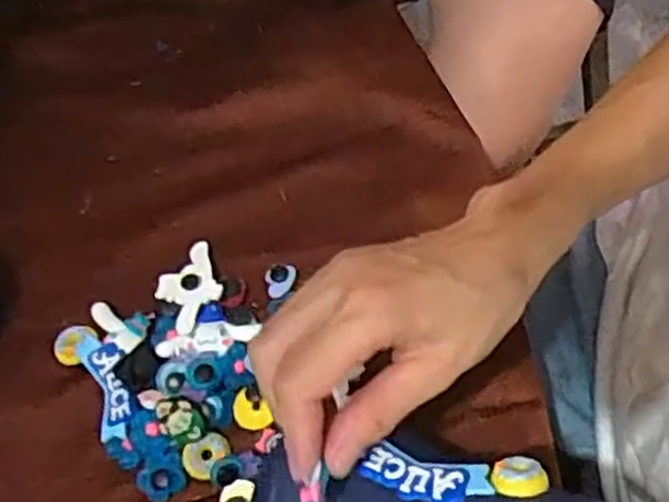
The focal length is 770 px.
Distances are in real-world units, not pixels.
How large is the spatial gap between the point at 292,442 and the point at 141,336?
178mm

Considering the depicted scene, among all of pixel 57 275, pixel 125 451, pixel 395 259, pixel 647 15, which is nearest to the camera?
pixel 395 259

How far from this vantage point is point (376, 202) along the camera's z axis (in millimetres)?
481

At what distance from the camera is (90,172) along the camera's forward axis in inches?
20.65

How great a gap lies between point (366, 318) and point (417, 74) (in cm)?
27.0

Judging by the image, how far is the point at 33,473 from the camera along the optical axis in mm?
439

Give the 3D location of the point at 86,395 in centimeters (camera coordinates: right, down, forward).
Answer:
(-13.7, 8.0, 45.1)

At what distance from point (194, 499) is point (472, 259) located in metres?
0.209

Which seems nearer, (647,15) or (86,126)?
(86,126)

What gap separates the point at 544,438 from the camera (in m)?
0.425

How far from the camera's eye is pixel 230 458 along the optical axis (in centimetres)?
41.4

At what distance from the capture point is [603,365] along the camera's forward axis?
494 millimetres

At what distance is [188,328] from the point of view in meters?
0.446

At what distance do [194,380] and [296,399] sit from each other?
0.142m

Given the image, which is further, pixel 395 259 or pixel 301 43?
pixel 301 43

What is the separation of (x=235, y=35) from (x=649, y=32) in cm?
107.8

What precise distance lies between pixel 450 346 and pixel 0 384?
11.13 inches

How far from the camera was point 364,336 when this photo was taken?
29.2 centimetres

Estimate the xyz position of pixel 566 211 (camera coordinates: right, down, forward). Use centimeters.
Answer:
(10.2, -1.7, 32.9)

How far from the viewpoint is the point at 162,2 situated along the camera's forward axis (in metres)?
0.575

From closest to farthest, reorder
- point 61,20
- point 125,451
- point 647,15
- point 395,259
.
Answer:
1. point 395,259
2. point 125,451
3. point 61,20
4. point 647,15

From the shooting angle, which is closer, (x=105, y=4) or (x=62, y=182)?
(x=62, y=182)

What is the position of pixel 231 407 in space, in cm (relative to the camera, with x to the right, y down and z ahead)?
(-5.5, 8.4, 43.0)
